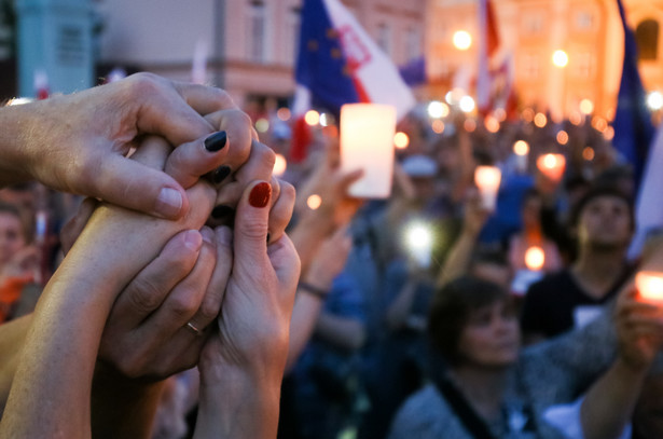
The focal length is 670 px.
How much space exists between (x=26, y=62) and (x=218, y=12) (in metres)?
5.96

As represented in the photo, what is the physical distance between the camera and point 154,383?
120cm

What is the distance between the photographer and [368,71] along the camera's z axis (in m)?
4.09

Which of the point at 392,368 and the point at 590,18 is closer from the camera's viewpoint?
the point at 392,368

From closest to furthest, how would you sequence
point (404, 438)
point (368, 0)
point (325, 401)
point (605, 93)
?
point (404, 438)
point (325, 401)
point (368, 0)
point (605, 93)

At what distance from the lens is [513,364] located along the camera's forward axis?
2.56 m

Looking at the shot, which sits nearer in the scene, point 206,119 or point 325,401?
point 206,119

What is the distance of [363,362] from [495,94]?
1438cm

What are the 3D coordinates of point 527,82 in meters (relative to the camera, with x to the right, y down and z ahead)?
(14.20, -9.91, 48.25)

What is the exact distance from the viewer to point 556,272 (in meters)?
3.76

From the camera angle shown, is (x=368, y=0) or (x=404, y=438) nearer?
(x=404, y=438)

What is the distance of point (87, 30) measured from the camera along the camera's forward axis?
661 inches

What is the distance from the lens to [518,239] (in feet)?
17.7

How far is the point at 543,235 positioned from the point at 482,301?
10.8ft

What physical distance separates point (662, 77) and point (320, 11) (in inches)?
1530

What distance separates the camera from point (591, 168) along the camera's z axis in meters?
8.91

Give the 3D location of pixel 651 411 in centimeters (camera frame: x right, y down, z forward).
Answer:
(109, 65, 227)

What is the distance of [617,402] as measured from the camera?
2.04 meters

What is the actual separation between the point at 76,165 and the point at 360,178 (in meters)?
1.64

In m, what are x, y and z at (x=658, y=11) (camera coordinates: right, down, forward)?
(18.48, -11.77, 37.72)

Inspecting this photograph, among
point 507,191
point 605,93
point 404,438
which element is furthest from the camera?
point 605,93

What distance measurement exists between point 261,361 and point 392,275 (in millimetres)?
3087

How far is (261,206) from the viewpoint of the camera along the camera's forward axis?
1.15 metres
